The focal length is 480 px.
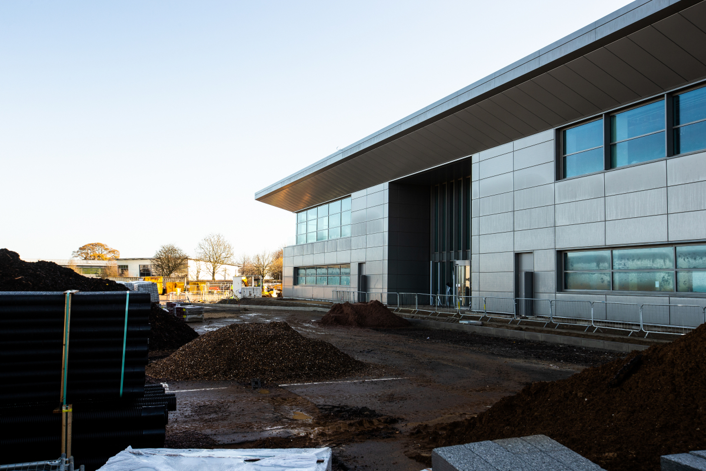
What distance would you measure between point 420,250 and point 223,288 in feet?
123

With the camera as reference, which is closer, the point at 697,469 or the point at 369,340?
the point at 697,469

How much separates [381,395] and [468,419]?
333cm

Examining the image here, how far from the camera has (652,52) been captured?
53.3 feet

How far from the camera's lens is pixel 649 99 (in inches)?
701

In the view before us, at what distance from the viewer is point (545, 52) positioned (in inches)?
731

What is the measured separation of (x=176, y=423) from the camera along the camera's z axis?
739 cm

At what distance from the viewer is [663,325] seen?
1648 centimetres

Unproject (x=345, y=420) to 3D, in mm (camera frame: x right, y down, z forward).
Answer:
(-114, 2867, 7484)

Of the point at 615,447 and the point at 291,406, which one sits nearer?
the point at 615,447

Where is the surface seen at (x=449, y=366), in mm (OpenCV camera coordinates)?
(2544, 3441, 12656)

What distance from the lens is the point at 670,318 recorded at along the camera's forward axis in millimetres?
16422

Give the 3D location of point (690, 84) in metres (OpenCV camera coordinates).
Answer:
(11.57, -5.17, 16.48)

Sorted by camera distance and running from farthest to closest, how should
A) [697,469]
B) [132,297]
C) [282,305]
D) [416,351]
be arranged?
[282,305] → [416,351] → [132,297] → [697,469]

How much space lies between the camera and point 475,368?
12.4 metres

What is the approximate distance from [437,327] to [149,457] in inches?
805

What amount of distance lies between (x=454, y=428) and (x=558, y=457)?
2.61 meters

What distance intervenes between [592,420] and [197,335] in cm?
1617

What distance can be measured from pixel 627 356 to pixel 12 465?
618cm

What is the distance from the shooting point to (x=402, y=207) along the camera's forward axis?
33812mm

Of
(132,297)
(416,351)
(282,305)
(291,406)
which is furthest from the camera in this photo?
(282,305)

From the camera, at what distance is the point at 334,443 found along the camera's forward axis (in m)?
6.34
